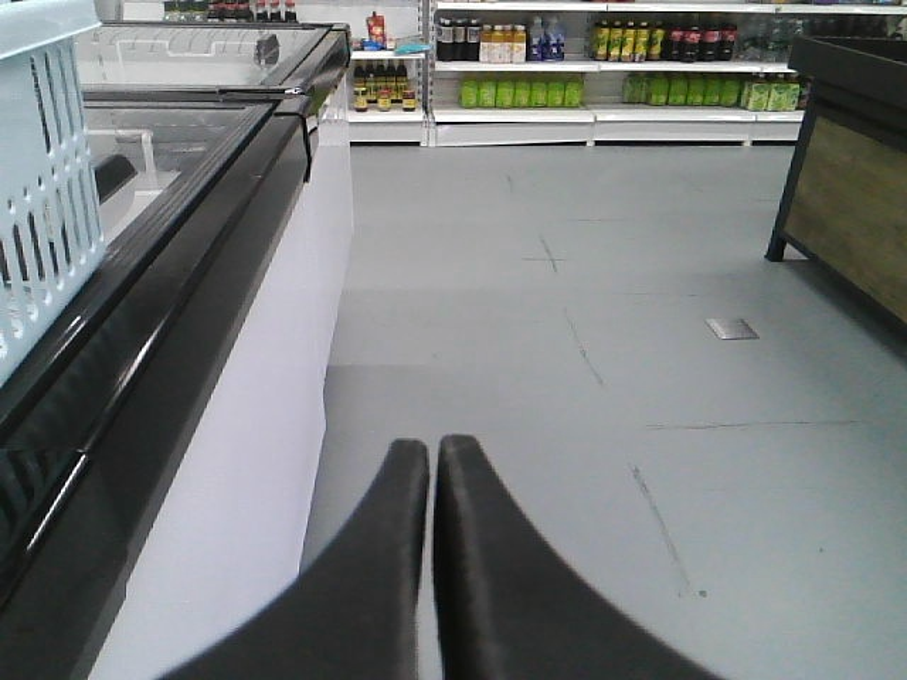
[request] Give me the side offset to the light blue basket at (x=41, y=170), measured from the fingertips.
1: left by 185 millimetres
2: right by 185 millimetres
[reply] 1: left by 185 millimetres
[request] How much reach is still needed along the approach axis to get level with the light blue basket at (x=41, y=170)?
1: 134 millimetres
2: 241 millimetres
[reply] 2: 241 millimetres
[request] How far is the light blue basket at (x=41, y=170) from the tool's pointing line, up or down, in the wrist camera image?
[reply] up by 8 millimetres
